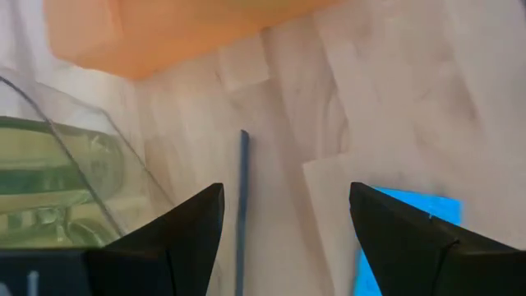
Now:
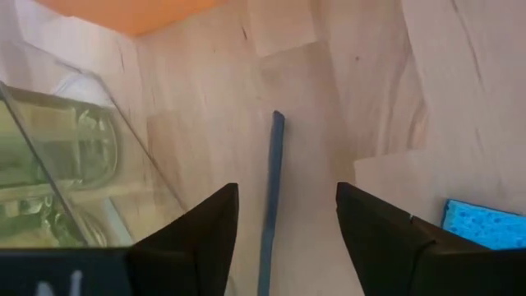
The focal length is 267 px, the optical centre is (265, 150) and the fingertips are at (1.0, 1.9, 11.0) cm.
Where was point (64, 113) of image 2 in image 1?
[79, 140]
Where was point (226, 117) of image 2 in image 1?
[205, 138]
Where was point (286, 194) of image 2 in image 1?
[253, 193]
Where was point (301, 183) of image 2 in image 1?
[264, 183]
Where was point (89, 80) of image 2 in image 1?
[98, 115]
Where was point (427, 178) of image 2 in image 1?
[353, 172]
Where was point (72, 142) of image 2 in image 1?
[85, 162]
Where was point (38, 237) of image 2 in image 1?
[53, 240]
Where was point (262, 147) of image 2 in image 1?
[233, 158]
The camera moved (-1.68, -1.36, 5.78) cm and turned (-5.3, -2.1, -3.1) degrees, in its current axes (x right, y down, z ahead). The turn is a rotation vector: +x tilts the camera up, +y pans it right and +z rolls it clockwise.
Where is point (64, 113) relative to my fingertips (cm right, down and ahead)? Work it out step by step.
In image 1: (79, 140)
Lens distortion: small
With the camera's turn undone = (79, 140) rotated by (5.3, 2.1, 3.1) degrees = (93, 106)
Shift in x = 93 − 64 = 29 px
Pixels from centre = 93 − 265 = -172 px
Depth = (focal length × move right − pixels from centre × move ahead) ÷ shift = (267 × (-1.68) − (-172) × 5.78) ÷ 29 = (-448.56 − (-994.16)) ÷ 29 = 545.6 ÷ 29 = 18.8 cm
Right of the camera = (x − centre x) × depth ÷ focal length = (64 − 265) × 18.8 ÷ 267 = -14.2 cm
Down from the camera = (y − centre y) × depth ÷ focal length = (113 − 150) × 18.8 ÷ 267 = -2.6 cm
From the fingertips = (right, down, depth) − fingertips = (-14.2, -2.6, 18.8) − (1.0, 1.9, 11.0) = (-15.2, -4.5, 7.8) cm
Would closing now pinch that exact spot? no
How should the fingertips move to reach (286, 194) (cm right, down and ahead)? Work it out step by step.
In image 1: (253, 193)
Lens distortion: small
With the camera's turn undone = (253, 193) rotated by (5.3, 2.1, 3.1) degrees = (261, 168)
Shift in y = 168 − 194 = -26 px
Pixels from centre = 168 − 150 = 18 px
Depth = (focal length × move down − pixels from centre × move ahead) ÷ shift = (267 × (-1.36) − 18 × 5.78) ÷ (-26) = (-363.12 − 104.04) ÷ (-26) = -467.16 ÷ (-26) = 18.0 cm
Right of the camera = (x − centre x) × depth ÷ focal length = (286 − 265) × 18.0 ÷ 267 = 1.4 cm
Down from the camera = (y − centre y) × depth ÷ focal length = (194 − 150) × 18.0 ÷ 267 = 3.0 cm
From the fingertips = (right, down, depth) − fingertips = (1.4, 3.0, 18.0) − (1.0, 1.9, 11.0) = (0.4, 1.1, 7.0) cm
Would closing now pinch that exact spot? no
